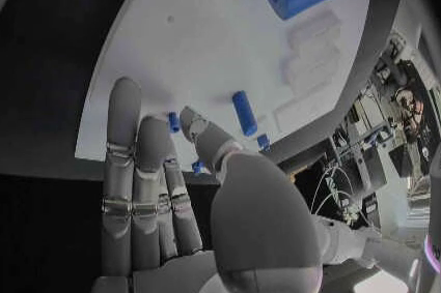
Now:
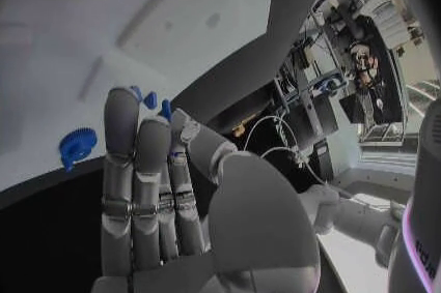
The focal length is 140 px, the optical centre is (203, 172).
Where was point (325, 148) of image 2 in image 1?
[374, 205]
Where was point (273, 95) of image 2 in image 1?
[326, 150]
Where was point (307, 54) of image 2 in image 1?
[357, 106]
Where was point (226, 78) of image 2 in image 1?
[302, 135]
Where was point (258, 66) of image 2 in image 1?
[324, 127]
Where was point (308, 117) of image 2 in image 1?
[359, 171]
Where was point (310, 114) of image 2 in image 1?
[361, 168]
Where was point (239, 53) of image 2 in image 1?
[316, 120]
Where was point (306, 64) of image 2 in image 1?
[357, 117]
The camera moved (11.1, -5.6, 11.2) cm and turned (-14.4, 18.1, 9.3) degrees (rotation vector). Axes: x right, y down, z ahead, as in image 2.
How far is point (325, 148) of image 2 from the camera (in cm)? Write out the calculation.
In image 1: (374, 205)
Lens distortion: too large to triangulate
Estimated depth ≈ 242.4 cm
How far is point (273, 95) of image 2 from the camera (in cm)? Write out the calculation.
In image 1: (326, 150)
Lens distortion: too large to triangulate
Estimated depth ≈ 116.1 cm
